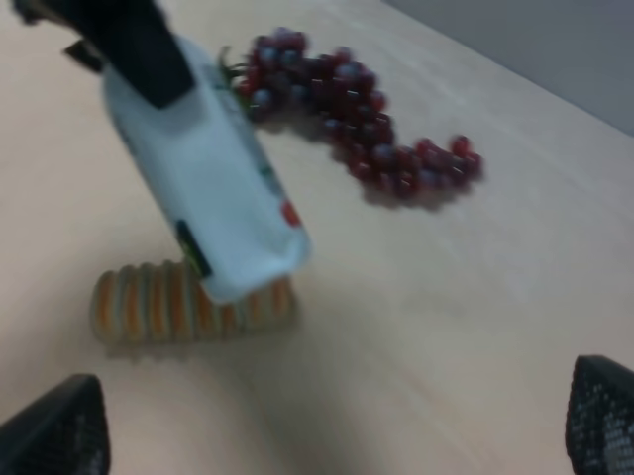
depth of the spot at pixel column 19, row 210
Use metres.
0.505 metres
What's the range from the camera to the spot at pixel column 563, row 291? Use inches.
18.7 inches
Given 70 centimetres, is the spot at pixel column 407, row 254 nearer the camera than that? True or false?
true
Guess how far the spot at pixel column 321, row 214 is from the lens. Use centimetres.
50.8 centimetres
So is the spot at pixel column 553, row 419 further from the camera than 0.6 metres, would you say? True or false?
false
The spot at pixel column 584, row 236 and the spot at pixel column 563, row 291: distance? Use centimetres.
6.0 centimetres
